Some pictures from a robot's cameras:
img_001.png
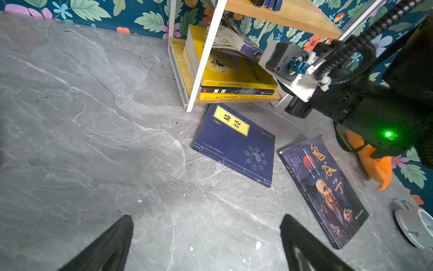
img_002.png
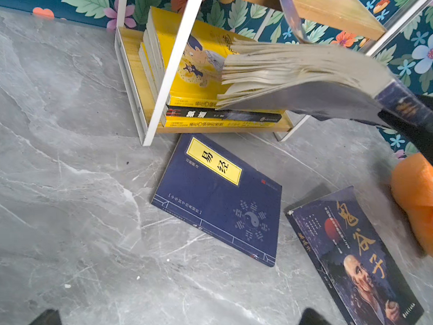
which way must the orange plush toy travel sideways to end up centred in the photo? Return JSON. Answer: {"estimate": "left"}
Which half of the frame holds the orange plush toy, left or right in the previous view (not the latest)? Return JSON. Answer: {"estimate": "right"}
